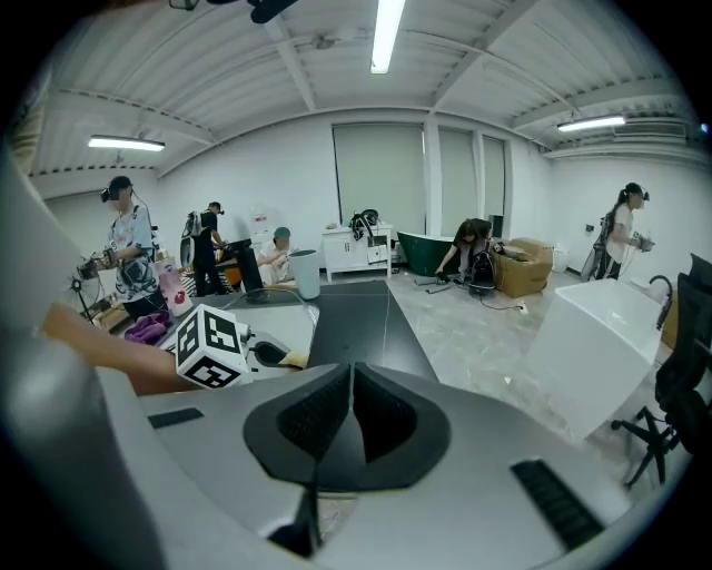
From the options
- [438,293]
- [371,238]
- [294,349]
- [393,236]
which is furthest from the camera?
[393,236]

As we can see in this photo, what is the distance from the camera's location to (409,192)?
270.2 cm

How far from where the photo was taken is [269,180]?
2.476m

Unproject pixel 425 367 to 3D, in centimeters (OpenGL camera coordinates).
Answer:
(10.2, -12.6, -22.1)

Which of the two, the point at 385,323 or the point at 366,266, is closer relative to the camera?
the point at 385,323

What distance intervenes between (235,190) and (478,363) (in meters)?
4.145

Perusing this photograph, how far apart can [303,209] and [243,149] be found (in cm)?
166.9

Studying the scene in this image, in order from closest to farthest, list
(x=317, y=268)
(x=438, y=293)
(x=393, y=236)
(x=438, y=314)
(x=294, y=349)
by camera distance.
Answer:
1. (x=294, y=349)
2. (x=317, y=268)
3. (x=438, y=314)
4. (x=438, y=293)
5. (x=393, y=236)

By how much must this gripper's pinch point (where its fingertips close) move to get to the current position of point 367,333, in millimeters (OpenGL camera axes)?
(29, -44, -203)

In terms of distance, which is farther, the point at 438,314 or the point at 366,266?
the point at 366,266

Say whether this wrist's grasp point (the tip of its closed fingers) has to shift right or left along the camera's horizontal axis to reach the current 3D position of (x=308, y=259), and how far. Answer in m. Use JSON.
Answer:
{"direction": "left", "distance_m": 0.109}

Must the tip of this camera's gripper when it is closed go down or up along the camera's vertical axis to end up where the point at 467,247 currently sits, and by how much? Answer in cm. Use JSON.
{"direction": "up", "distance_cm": 48.4}

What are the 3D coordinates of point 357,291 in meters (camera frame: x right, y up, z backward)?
(0.004, -0.026, -0.478)

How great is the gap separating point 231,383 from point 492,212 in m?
4.232

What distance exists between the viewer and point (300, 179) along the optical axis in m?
2.505

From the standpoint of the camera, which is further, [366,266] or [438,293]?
[366,266]

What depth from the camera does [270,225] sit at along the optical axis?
262.9 centimetres

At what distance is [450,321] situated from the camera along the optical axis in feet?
4.903

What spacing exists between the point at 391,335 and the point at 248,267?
0.411 meters

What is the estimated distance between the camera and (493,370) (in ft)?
3.029

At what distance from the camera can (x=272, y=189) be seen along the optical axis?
8.319 feet

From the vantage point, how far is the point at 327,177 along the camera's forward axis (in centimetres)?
251.4

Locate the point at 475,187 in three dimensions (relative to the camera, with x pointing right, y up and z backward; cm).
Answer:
(228.4, 180.6, -257.6)

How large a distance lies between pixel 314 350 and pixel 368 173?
303.7 cm

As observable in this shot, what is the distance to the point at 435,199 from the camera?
8.539ft

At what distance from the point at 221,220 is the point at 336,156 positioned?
2.479 metres

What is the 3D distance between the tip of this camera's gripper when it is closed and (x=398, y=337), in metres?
0.205
